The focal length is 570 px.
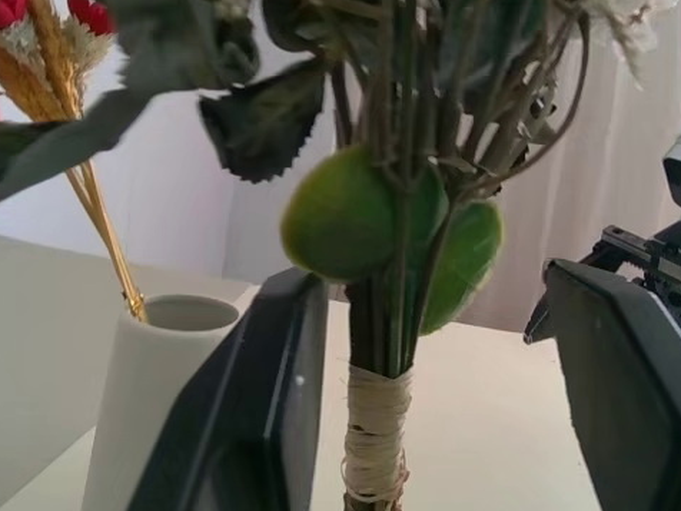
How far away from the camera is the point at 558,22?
0.079m

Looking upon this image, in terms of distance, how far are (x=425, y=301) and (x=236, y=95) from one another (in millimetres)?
47

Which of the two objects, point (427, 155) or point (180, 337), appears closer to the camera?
point (427, 155)

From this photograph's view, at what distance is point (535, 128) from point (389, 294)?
36 millimetres

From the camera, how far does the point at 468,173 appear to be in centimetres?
8.7

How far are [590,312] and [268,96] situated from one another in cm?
6.2

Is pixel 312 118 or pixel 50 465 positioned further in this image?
pixel 50 465

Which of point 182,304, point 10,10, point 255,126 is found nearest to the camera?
point 255,126

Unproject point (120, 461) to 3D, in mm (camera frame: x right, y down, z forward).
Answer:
(-95, 90, 253)

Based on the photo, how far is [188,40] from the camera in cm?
8.9

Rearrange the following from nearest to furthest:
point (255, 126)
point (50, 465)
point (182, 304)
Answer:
point (255, 126)
point (182, 304)
point (50, 465)

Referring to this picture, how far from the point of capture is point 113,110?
10.6 centimetres

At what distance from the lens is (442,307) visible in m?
0.100

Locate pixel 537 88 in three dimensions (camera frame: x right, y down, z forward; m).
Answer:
(0.030, -0.026, 0.084)

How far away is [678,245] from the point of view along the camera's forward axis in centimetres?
26.9

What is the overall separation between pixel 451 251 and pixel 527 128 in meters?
0.024

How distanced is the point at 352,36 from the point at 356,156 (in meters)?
0.018

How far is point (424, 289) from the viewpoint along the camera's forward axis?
0.096 meters

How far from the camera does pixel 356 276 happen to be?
0.094 meters

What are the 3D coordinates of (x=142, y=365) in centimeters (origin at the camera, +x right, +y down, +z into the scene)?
(-8.4, 4.7, 24.8)

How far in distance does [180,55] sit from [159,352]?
182mm

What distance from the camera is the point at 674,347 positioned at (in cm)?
6.9
